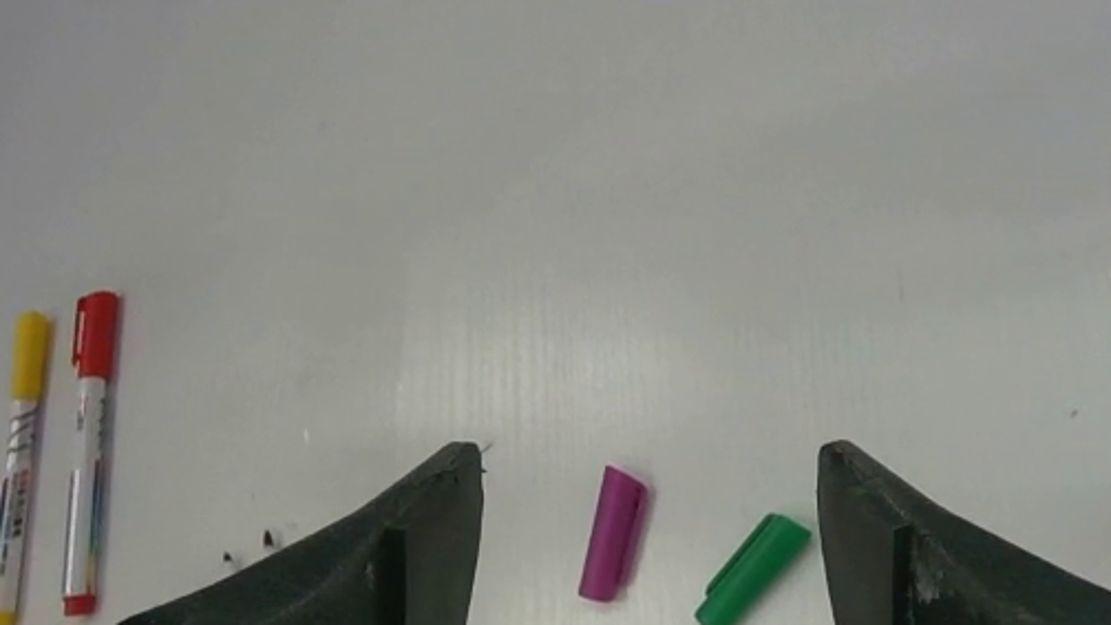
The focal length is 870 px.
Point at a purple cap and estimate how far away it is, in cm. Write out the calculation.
Location: (623, 495)
Opposite edges: (600, 599), (626, 476)
Apparent size = √((626 − 600)² + (599 − 476)²) = 126 px
Physical size ≈ 3.9 cm
Depth = focal length × physical size / apparent size = 870 × 3.9 / 126 = 26.9 cm
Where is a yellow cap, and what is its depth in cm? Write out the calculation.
Location: (34, 330)
Opposite edges: (26, 397), (34, 311)
Apparent size = √((34 − 26)² + (397 − 311)²) = 86 px
Physical size ≈ 4.0 cm
Depth = focal length × physical size / apparent size = 870 × 4.0 / 86 = 40.5 cm
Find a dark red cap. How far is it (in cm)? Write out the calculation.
Location: (98, 312)
Opposite edges: (91, 377), (100, 291)
Apparent size = √((100 − 91)² + (377 − 291)²) = 86 px
Physical size ≈ 3.9 cm
Depth = focal length × physical size / apparent size = 870 × 3.9 / 86 = 39.5 cm
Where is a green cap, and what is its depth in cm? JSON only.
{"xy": [776, 544], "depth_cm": 25.3}
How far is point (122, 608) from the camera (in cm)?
34.2
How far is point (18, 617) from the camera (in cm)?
36.0
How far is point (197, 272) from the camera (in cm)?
37.7
